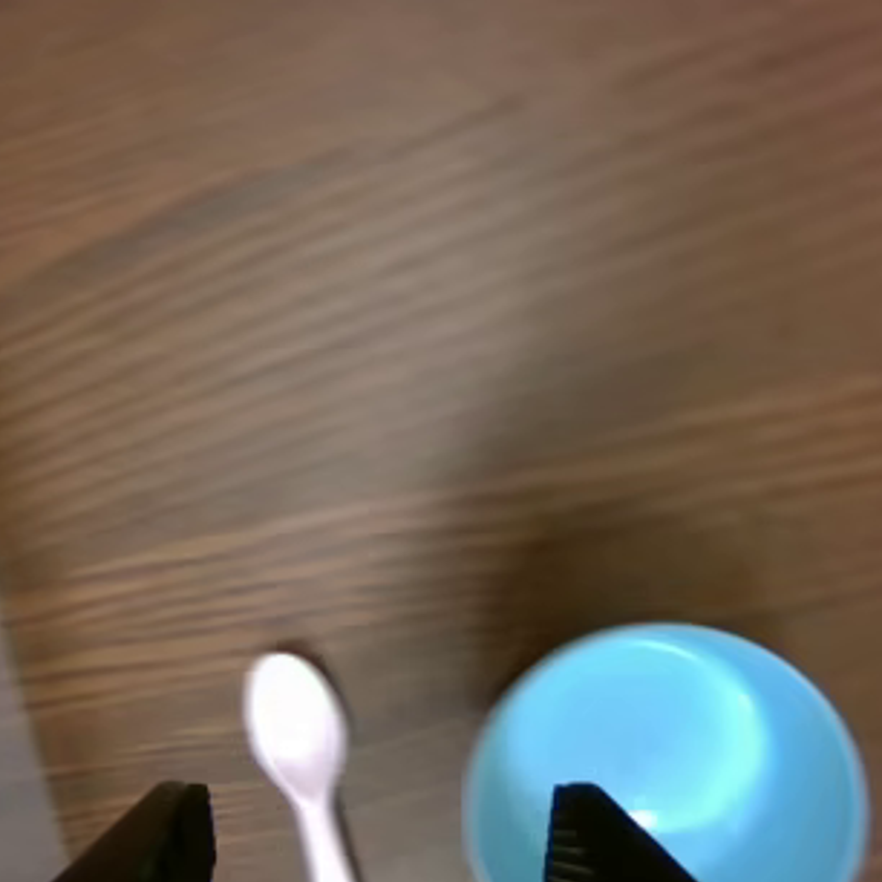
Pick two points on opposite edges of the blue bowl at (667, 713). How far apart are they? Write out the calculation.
Physical size ≈ 12.6 cm
Edges: (465, 786), (866, 795)
Apparent size = √((866 − 465)² + (795 − 786)²) = 401 px
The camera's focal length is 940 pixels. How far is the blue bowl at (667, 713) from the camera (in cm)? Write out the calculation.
Distance from the camera = focal length × physical size / apparent size = 940 × 12.6 / 401 = 29.5 cm
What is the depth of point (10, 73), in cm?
32.9
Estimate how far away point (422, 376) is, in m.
0.33
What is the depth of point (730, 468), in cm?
31.9
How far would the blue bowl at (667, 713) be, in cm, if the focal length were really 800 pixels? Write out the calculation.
Distance from the camera = focal length × physical size / apparent size = 800 × 12.6 / 401 = 25.1 cm
